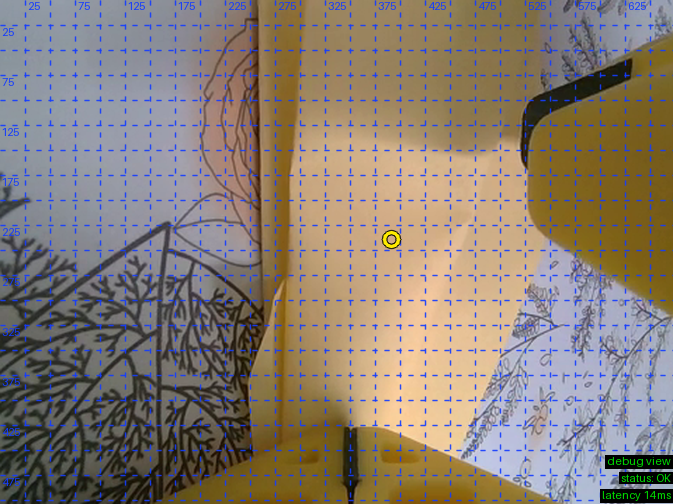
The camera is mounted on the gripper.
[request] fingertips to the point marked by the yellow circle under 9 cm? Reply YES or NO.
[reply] YES
